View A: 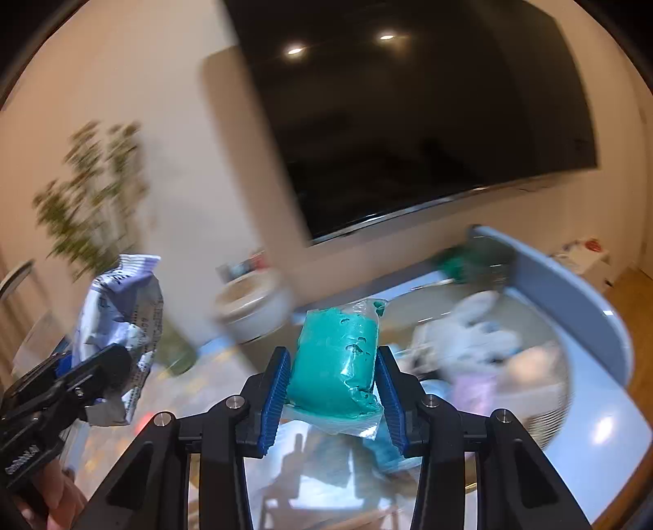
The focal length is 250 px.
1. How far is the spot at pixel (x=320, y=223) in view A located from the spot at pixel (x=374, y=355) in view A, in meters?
0.29
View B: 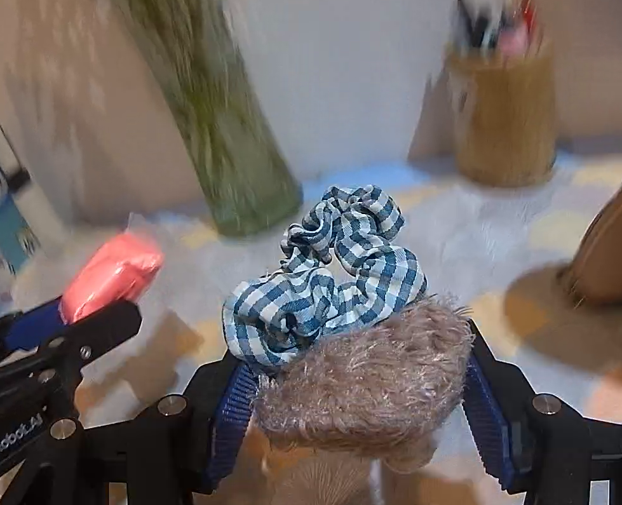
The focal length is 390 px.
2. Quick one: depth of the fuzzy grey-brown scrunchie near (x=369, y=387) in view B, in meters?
0.09
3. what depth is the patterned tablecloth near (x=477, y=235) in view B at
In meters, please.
0.26
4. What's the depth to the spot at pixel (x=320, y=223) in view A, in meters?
0.36
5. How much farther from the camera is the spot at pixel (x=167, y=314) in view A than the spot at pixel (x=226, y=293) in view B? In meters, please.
0.16
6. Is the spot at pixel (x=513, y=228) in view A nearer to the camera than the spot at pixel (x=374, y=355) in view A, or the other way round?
spot at pixel (x=374, y=355) in view A
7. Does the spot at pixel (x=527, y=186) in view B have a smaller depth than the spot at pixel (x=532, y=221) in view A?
yep
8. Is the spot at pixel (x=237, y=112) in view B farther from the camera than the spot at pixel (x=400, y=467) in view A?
yep
